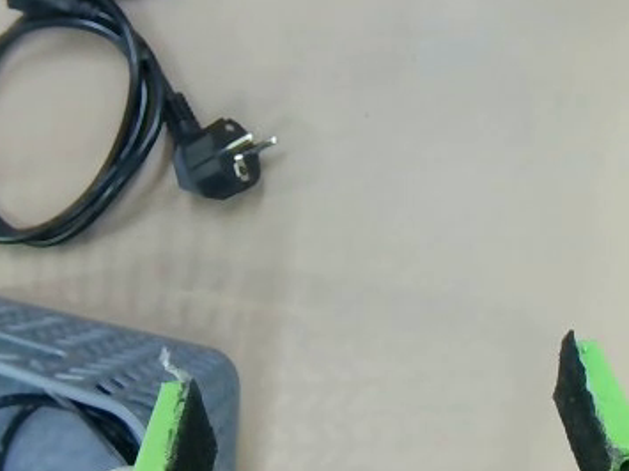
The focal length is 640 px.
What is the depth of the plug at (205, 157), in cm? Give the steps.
Actual span ≈ 3.9 cm
Opposite edges: (190, 192), (223, 120)
Apparent span = √((223 − 190)² + (192 − 120)²) = 79 px
Distance = focal length × actual span ÷ apparent span = 640 × 3.9 ÷ 79 = 31.6 cm
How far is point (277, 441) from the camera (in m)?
0.331
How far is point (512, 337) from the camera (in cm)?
32.0
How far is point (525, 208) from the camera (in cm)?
31.8
